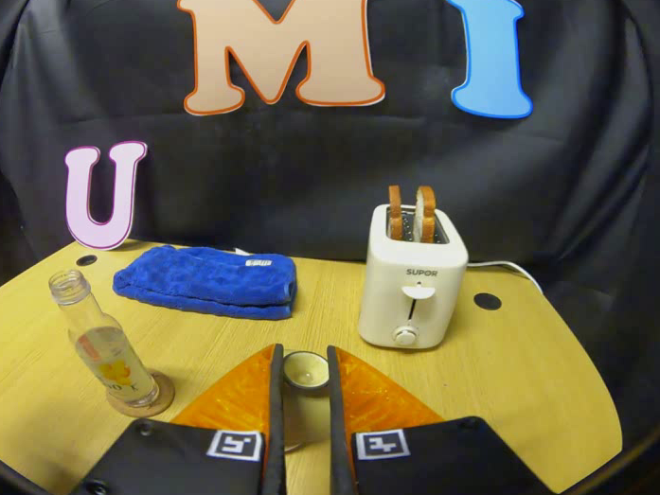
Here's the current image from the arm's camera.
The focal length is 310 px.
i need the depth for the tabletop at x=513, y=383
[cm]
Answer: Approximately 30.4 cm.
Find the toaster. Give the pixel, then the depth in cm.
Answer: x=413, y=275, 32.6 cm
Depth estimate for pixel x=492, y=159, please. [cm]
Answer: Approximately 46.7 cm.
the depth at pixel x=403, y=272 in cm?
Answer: Approximately 32.8 cm.
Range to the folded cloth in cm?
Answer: Approximately 46.8 cm.
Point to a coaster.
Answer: x=164, y=396
